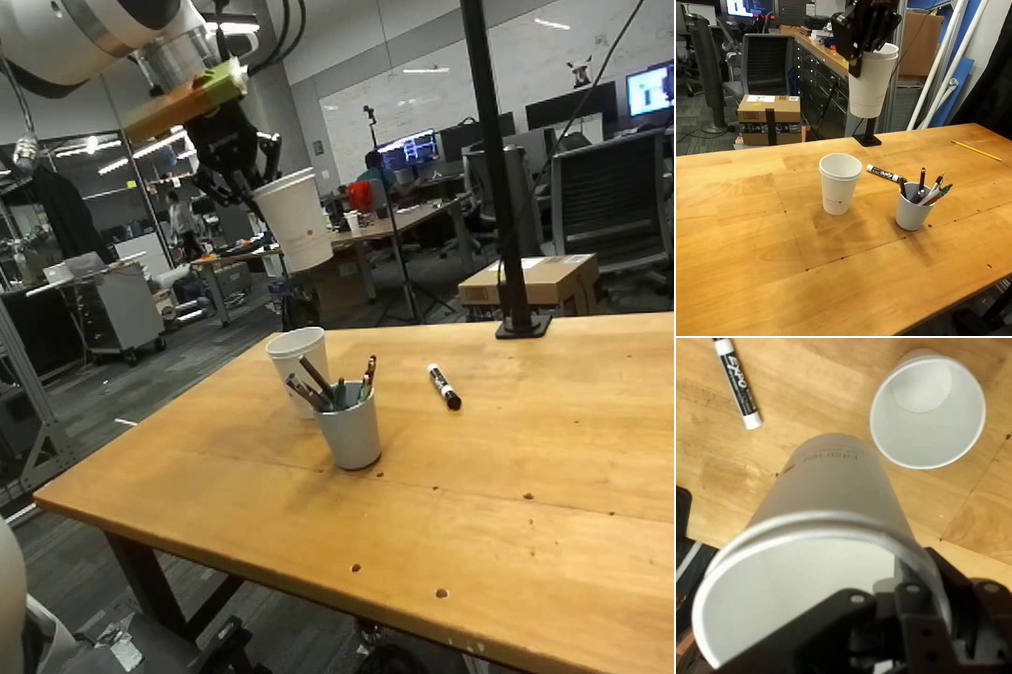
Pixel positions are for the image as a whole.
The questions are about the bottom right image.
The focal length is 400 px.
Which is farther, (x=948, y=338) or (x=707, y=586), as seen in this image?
(x=948, y=338)

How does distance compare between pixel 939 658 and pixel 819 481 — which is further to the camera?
pixel 819 481

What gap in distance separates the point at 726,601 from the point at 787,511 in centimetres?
5.4

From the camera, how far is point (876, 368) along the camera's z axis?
1.350 feet

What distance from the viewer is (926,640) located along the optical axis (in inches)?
3.66

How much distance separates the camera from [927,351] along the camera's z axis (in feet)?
1.29

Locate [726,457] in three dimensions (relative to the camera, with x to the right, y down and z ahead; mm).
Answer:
(-145, -59, 489)

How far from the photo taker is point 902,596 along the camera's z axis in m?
0.12

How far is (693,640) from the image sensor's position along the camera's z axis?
120.6 centimetres

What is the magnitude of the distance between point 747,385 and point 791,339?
7.1 cm

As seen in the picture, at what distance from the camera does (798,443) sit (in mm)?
467

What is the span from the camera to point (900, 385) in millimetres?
402

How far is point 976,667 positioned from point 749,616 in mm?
110

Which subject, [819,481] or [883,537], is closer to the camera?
[883,537]

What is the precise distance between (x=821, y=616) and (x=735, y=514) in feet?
1.47

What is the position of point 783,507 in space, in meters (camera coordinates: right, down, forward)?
(-0.021, 0.001, 0.138)

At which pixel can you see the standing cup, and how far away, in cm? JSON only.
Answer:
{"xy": [933, 424], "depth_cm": 38.5}

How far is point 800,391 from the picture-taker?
434 millimetres
